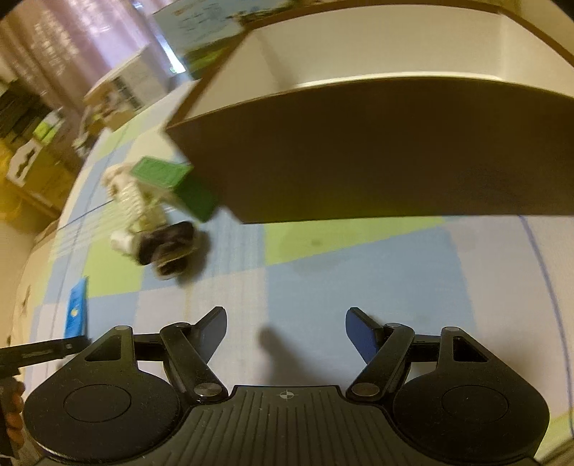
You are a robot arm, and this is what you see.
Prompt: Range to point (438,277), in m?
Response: It's 0.168 metres away.

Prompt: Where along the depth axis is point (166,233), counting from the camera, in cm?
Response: I'd estimate 23.4 centimetres.

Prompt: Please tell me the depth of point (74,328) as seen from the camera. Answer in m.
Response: Around 0.254 metres.

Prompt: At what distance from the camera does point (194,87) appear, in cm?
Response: It's roughly 18.4 centimetres from the lens.

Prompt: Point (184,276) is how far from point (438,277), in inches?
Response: 8.6 inches

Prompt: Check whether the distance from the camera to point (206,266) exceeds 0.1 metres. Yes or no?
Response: Yes

